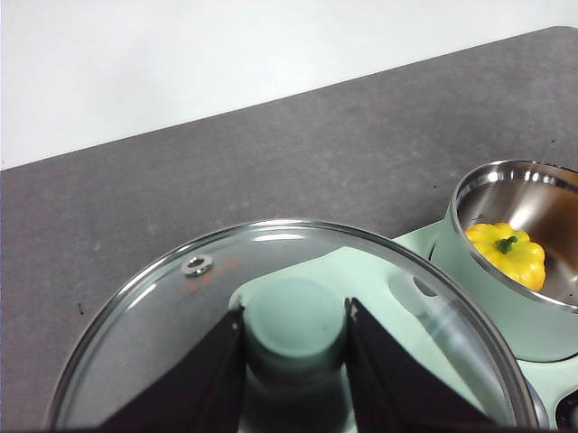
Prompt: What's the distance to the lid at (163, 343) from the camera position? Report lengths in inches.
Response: The camera is 6.2 in from the lid at (163, 343).

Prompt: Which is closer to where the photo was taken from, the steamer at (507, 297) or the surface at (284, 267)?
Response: That's the surface at (284, 267).

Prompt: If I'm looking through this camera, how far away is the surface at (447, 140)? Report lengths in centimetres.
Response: The surface at (447, 140) sits about 63.1 cm away.

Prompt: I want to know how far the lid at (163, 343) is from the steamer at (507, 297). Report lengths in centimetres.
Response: roughly 24.9 cm

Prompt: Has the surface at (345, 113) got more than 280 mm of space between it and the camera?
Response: Yes

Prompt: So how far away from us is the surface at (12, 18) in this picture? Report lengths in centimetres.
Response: It's roughly 46.6 cm from the lens.

